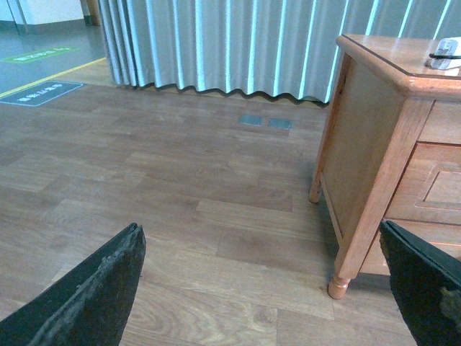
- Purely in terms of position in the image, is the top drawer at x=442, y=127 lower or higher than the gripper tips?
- The top drawer at x=442, y=127 is higher in the image.
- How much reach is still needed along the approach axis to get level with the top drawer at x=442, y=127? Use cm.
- The remaining forward travel before the fingers are even with the top drawer at x=442, y=127 is 31.1 centimeters.
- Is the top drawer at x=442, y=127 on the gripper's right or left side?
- In the photo, the top drawer at x=442, y=127 is found to the right of the gripper.
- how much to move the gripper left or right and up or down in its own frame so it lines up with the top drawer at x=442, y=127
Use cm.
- Aligning the claw with the top drawer at x=442, y=127 in the gripper's frame takes 29.7 centimeters to the right and 7.7 centimeters down.
